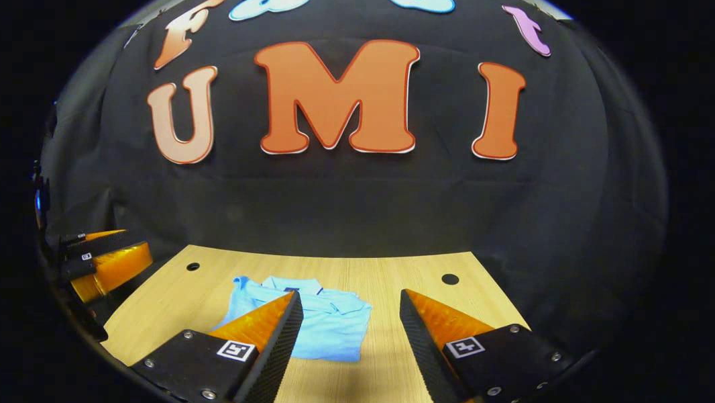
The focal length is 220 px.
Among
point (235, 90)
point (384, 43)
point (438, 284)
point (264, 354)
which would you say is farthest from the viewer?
point (438, 284)

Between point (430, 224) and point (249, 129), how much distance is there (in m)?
0.55

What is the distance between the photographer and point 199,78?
1.172 feet

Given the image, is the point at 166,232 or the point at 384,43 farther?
the point at 166,232

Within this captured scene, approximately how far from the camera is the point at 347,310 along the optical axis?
0.43 meters

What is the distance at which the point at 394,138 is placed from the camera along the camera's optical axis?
0.45 meters

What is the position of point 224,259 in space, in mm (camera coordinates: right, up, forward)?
(-452, -226, 609)

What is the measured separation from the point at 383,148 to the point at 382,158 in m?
0.03

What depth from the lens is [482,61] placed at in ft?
1.14

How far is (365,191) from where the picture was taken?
1.742 ft

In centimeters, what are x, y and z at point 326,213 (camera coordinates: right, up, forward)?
(-8.1, -3.6, 56.8)

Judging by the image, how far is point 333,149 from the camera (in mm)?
468

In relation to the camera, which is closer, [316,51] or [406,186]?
[316,51]

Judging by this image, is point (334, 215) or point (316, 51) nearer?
point (316, 51)

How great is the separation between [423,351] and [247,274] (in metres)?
0.61

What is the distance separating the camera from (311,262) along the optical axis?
63.4 centimetres

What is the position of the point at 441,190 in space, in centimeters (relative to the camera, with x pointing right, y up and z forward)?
(21.9, 3.2, 52.9)

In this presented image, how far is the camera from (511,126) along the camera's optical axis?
423mm

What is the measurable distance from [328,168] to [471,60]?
0.47 meters

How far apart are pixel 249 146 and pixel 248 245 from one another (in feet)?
1.23

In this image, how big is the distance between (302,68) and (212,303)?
2.224 ft

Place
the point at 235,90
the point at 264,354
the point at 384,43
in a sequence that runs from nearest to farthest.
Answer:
the point at 264,354 < the point at 384,43 < the point at 235,90

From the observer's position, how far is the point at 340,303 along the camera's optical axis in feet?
1.48
